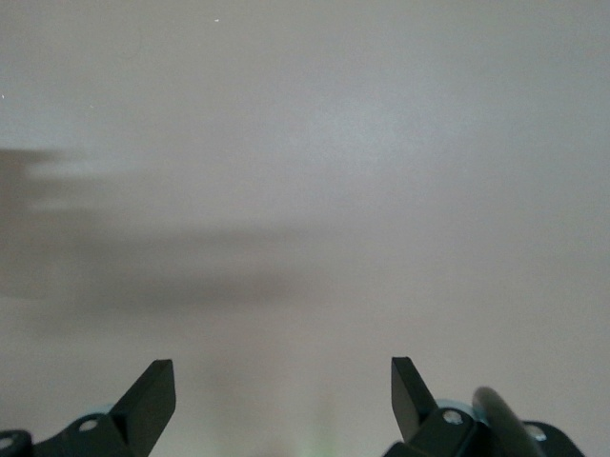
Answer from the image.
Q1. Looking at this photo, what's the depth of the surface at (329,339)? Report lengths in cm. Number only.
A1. 65.0

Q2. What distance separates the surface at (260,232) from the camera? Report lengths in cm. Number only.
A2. 62.4

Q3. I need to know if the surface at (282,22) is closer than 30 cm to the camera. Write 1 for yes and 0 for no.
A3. 0

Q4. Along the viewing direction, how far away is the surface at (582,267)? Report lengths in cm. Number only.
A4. 62.6

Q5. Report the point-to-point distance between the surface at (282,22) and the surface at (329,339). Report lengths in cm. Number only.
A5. 53.0

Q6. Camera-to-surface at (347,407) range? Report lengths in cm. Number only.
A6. 66.8

